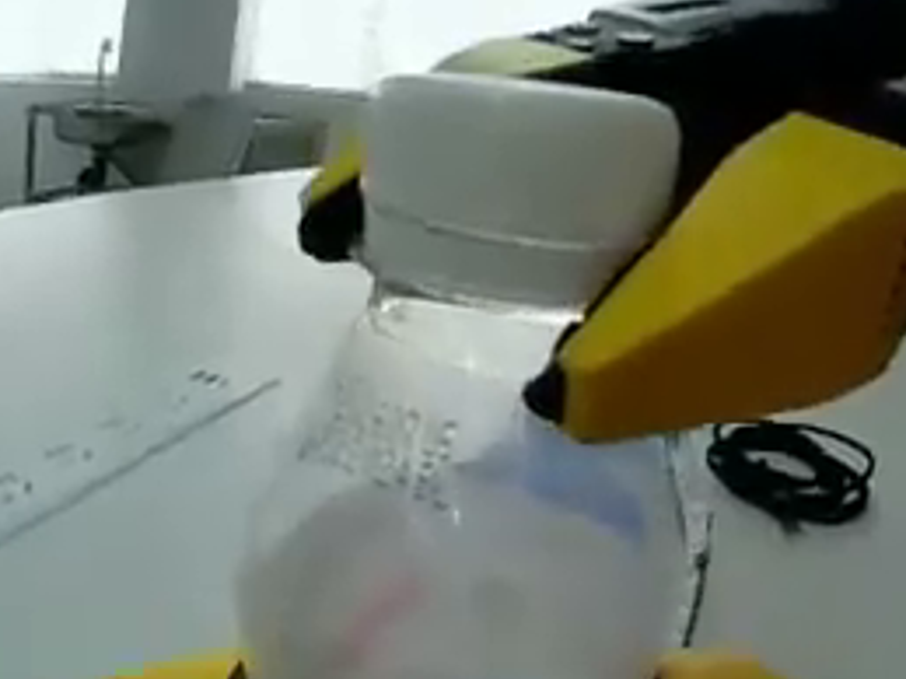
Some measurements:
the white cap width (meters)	0.021
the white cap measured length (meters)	0.029
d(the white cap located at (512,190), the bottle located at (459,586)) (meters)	0.039
